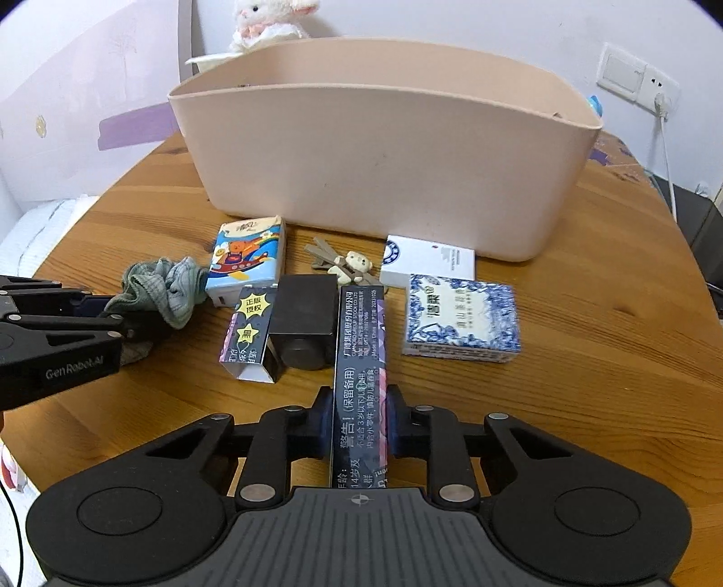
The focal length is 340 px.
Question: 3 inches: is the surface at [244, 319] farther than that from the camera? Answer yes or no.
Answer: Yes

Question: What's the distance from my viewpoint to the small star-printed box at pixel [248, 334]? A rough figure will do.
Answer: 7 inches

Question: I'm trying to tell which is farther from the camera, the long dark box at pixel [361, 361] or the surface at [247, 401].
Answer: The surface at [247, 401]

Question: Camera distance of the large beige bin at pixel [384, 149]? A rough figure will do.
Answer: 7 inches

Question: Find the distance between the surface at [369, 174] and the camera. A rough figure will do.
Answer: 7 inches

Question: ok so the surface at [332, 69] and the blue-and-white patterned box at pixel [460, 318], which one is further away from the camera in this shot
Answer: The surface at [332, 69]

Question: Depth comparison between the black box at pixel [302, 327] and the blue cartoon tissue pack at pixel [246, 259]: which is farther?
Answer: The blue cartoon tissue pack

